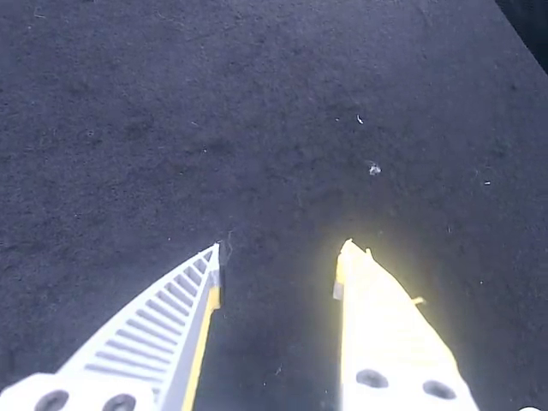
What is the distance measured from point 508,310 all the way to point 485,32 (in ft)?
0.849

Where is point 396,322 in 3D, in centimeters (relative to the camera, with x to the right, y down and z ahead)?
(3.2, 2.9, 9.4)

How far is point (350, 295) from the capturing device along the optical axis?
104mm

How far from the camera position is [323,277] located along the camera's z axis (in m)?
0.230

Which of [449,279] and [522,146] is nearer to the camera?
[449,279]

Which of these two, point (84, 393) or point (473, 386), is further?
point (473, 386)

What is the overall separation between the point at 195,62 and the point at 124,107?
0.056 m

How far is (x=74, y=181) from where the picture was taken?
20.1 cm

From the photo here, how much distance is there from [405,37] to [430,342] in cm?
30.3

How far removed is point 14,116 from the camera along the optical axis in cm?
20.1

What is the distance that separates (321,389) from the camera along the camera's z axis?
20.8 centimetres

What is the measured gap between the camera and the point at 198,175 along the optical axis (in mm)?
224

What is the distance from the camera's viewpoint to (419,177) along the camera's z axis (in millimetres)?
281

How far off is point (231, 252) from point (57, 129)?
113mm

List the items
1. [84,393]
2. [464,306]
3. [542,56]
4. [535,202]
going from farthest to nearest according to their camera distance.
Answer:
[542,56]
[535,202]
[464,306]
[84,393]

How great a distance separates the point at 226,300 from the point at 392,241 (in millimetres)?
118

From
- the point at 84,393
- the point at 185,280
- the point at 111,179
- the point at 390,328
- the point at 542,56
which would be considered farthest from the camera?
the point at 542,56

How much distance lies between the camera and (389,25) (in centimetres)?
32.4

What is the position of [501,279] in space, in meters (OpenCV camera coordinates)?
(0.168, 0.056, 0.277)

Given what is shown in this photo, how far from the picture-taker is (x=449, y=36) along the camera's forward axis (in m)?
0.348

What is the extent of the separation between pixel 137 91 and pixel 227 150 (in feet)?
0.204

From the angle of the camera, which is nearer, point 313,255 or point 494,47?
point 313,255

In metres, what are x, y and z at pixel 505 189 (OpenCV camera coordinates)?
(0.191, -0.008, 0.309)
